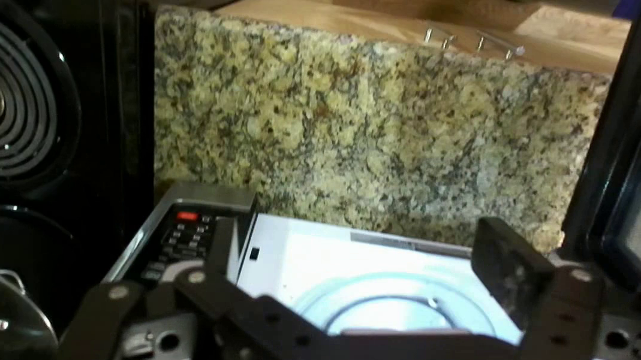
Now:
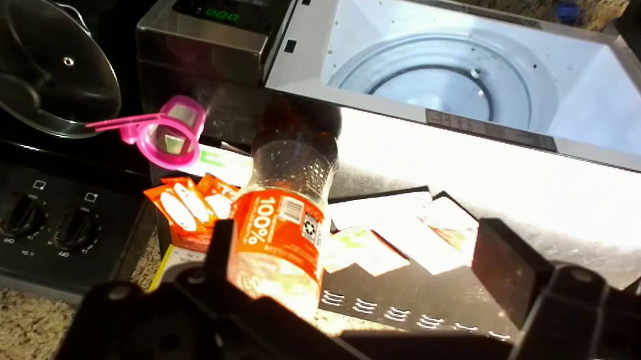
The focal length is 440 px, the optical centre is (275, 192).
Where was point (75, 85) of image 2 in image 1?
[12, 339]
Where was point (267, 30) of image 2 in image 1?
hidden
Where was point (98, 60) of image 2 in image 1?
[35, 318]
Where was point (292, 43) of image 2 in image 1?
hidden
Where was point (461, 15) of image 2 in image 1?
[409, 253]
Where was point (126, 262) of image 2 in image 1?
out of view
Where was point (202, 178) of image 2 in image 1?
out of view
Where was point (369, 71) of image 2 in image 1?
[328, 302]
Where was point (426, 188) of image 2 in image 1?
out of view
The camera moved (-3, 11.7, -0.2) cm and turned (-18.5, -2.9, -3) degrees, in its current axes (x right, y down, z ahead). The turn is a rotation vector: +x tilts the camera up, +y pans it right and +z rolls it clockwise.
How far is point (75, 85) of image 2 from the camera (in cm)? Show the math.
Same point in image 1: (12, 339)
Lens distortion: small
With the camera's turn undone = (12, 339) rotated by (18.5, 2.9, 3) degrees = (49, 178)
Disparity in y = 178 - 85 = 93 px
Pixels from centre = 178 - 192 = -14 px
Depth = (focal length * move down - pixels from centre * move ahead) / disparity = (440 * 11.7 - (-14) * (-0.2)) / 93 = (5148 - 2.8) / 93 = 5145.2 / 93 = 55.3 cm
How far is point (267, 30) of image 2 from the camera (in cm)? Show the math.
Same point in image 1: hidden, so can't triangulate
Depth ~ 35.1 cm
